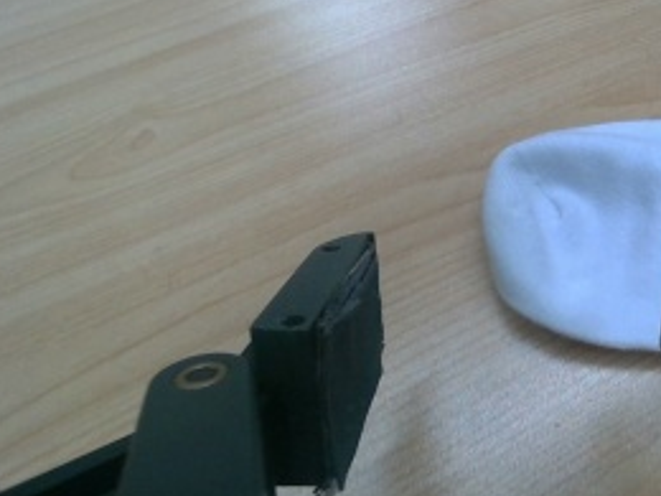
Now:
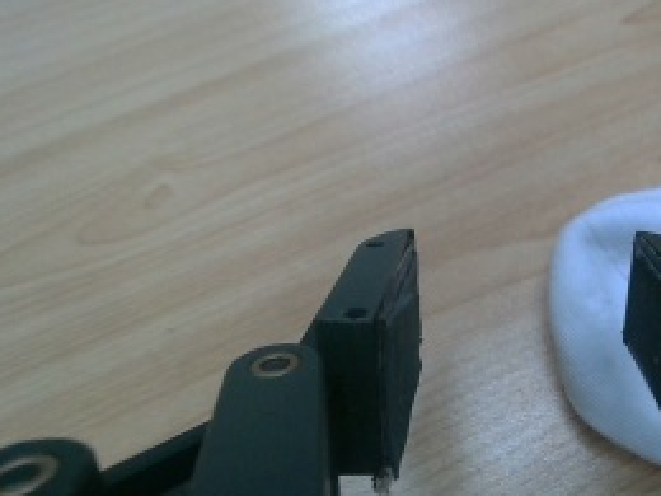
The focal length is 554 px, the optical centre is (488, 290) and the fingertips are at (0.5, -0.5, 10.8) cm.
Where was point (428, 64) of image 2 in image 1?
[385, 27]
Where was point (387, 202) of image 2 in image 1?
[349, 142]
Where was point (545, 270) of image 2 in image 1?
[480, 196]
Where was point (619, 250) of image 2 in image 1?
[544, 177]
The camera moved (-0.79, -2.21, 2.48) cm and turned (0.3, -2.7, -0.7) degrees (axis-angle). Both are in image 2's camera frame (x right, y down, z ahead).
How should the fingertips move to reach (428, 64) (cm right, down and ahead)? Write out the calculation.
Match in image 1: (385, 27)
Lens distortion: small
Corrected for the turn = (385, 27) rotated by (-0.3, 2.7, 0.7) degrees = (415, 31)
Parallax in y = 31 - 64 = -33 px
Pixels from centre = 31 - 290 = -259 px
Depth = (focal length * move down - pixels from centre * move ahead) / parallax = (554 * (-2.21) - (-259) * 2.48) / (-33) = (-1224.34 - (-642.32)) / (-33) = -582.02 / (-33) = 17.6 cm
Right of the camera = (x - centre x) * depth / focal length = (428 - 488) * 17.6 / 554 = -1.9 cm
Down from the camera = (y - centre y) * depth / focal length = (64 - 290) * 17.6 / 554 = -7.2 cm
Offset = (right, down, depth) - fingertips = (-1.9, -7.2, 17.6) - (0.5, -0.5, 10.8) = (-2.4, -6.7, 6.8) cm
Between the fingers? no
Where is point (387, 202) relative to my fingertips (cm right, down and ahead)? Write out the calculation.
Match in image 1: (349, 142)
Lens distortion: small
Corrected for the turn = (349, 142) rotated by (-0.3, 2.7, 0.7) degrees = (378, 145)
Parallax in y = 145 - 202 = -57 px
Pixels from centre = 145 - 290 = -145 px
Depth = (focal length * move down - pixels from centre * move ahead) / parallax = (554 * (-2.21) - (-145) * 2.48) / (-57) = (-1224.34 - (-359.6)) / (-57) = -864.74 / (-57) = 15.2 cm
Right of the camera = (x - centre x) * depth / focal length = (387 - 488) * 15.2 / 554 = -2.8 cm
Down from the camera = (y - centre y) * depth / focal length = (202 - 290) * 15.2 / 554 = -2.4 cm
Offset = (right, down, depth) - fingertips = (-2.8, -2.4, 15.2) - (0.5, -0.5, 10.8) = (-3.3, -1.9, 4.4) cm
Between the fingers? no
